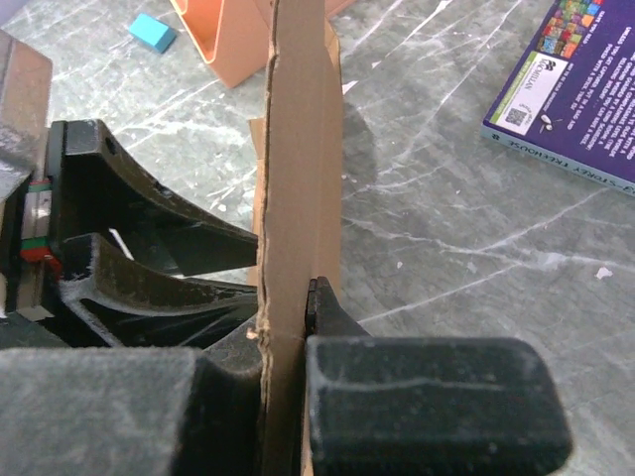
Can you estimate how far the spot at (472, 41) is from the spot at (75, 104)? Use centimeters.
46.4 cm
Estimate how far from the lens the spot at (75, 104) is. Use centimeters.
48.2 cm
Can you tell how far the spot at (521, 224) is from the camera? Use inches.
11.5 in
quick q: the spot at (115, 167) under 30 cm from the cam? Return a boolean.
true
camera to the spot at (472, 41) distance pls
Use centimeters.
34.5 cm
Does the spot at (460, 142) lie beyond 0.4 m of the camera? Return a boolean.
false
